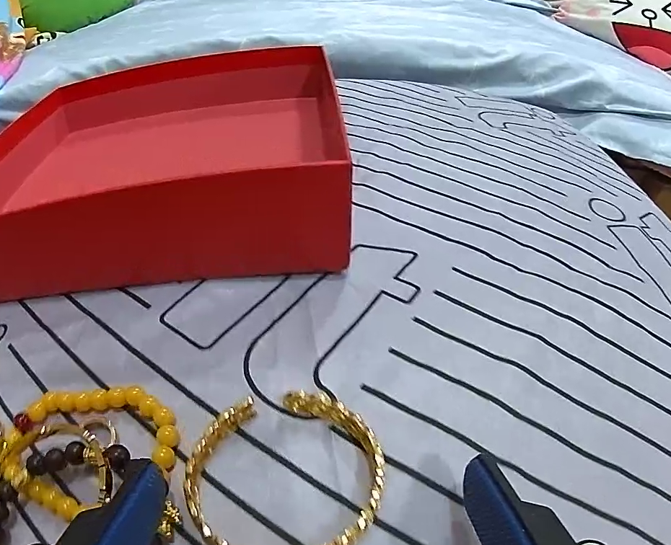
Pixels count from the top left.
depth separation the surface at 305,467 to the surface at 291,16	447 millimeters.
the surface at 333,89 camera depth	232 millimeters.
the surface at 217,536 depth	107 millimeters.
